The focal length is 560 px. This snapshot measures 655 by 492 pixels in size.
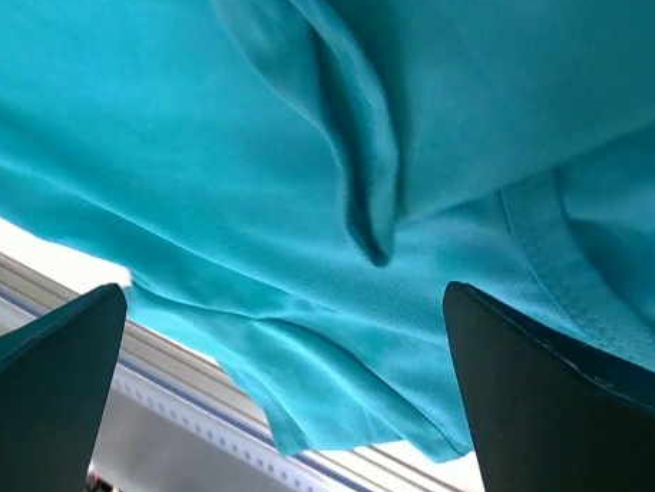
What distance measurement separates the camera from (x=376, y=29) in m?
0.139

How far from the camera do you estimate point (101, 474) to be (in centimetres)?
76.4

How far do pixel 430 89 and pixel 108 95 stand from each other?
0.407 ft

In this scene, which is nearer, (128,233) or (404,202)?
(404,202)

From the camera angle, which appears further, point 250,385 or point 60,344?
point 250,385

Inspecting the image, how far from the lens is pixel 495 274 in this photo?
0.174 meters

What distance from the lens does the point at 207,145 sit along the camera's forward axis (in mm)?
200

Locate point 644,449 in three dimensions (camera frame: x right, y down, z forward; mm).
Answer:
(38, 24, 70)

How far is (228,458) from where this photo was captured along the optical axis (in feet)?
1.462

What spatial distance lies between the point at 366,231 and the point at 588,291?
0.064m

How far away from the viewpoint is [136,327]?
0.355 meters

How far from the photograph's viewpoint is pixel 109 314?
135 mm

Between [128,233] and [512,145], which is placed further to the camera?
[128,233]

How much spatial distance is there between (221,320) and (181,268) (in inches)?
1.22

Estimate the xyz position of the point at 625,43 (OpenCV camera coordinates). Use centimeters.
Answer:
(6.3, -4.3, 12.1)

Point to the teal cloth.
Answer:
(258, 95)

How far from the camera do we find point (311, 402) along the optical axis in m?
0.287
